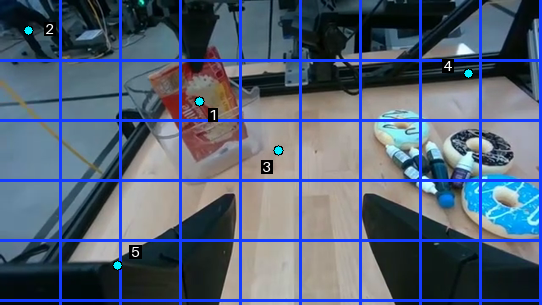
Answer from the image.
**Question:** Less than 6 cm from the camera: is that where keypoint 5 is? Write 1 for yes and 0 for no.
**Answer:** 1

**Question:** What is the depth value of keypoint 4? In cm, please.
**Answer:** Around 54.6 cm

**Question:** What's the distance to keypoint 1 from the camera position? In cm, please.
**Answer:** Around 38.8 cm

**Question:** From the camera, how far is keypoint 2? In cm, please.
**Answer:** Around 366.6 cm

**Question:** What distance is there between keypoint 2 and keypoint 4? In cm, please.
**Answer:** Around 506.8 cm

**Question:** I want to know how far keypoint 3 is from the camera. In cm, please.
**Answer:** Around 46.6 cm

